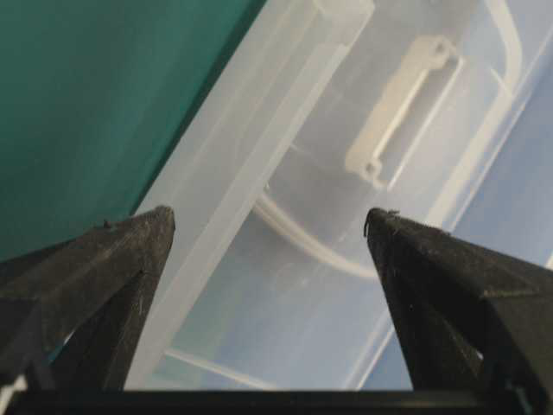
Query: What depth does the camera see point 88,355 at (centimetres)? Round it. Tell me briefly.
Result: The z-distance from the camera to point 88,355 is 13 cm.
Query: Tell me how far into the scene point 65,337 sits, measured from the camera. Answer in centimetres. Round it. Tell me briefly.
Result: Seen from the camera, point 65,337 lies at a depth of 10 cm.
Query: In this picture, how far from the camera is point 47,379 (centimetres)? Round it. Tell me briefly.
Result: From where the picture was taken, point 47,379 is about 9 cm away.
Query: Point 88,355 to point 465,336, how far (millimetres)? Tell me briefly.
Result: Measured point to point, point 88,355 and point 465,336 are 83 mm apart.
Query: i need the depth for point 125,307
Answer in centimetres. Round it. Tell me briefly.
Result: The distance from the camera to point 125,307 is 14 cm.
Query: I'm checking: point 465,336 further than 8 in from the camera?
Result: no
